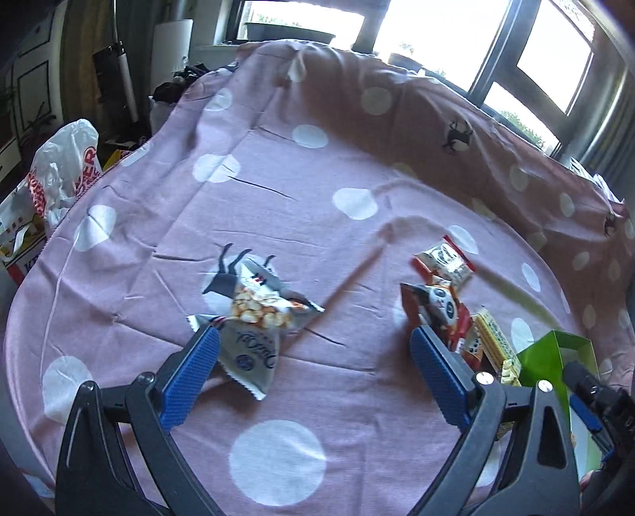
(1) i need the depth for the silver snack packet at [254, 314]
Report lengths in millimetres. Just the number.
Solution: 150
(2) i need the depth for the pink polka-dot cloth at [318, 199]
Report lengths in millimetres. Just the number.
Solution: 308
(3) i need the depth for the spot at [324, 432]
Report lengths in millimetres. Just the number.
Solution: 147
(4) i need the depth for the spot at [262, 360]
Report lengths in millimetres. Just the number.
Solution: 151
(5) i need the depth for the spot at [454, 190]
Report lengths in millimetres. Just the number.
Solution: 451
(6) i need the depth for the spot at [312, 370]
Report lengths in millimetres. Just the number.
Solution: 179
